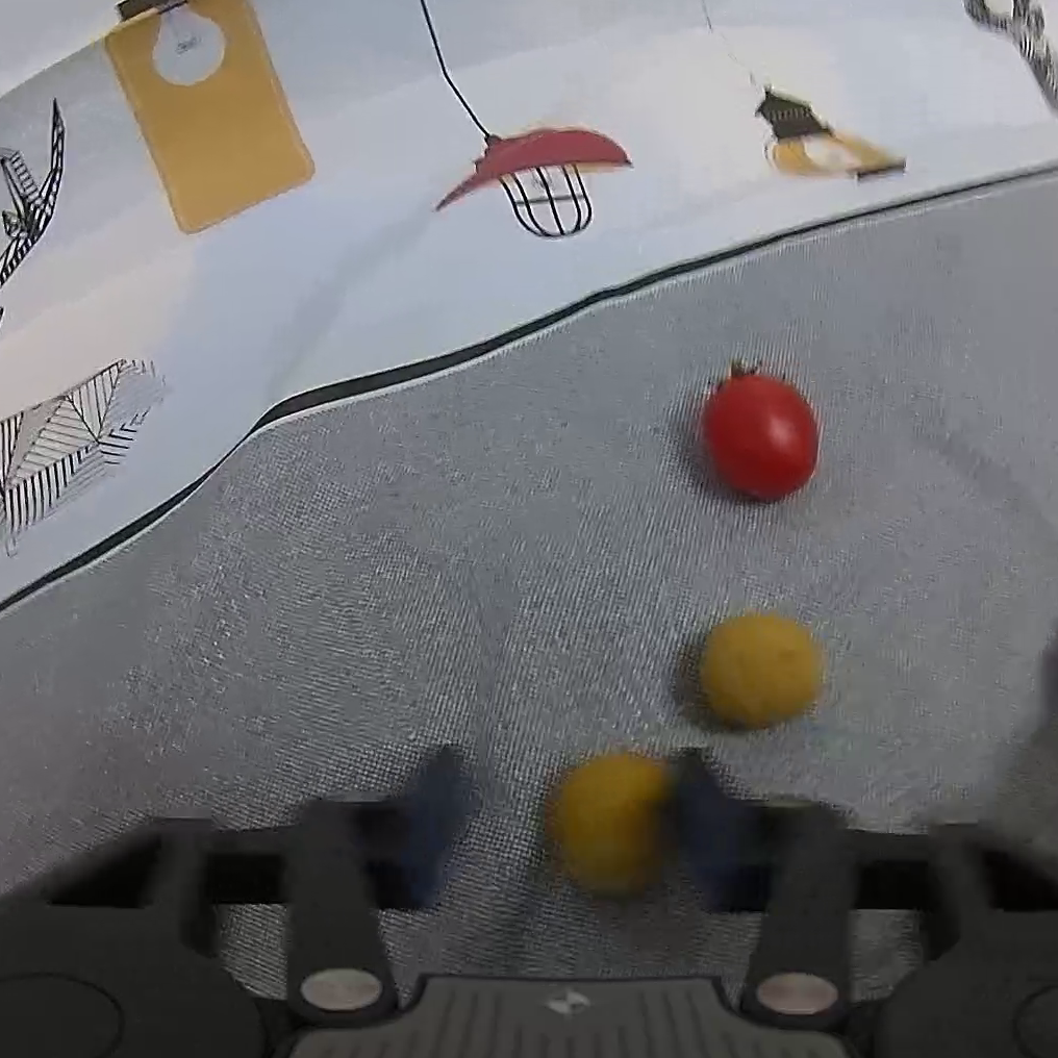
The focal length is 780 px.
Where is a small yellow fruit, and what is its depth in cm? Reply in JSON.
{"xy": [611, 822], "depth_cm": 14.3}
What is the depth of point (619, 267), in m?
0.240
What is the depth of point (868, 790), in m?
0.157
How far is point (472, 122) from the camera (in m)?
0.275
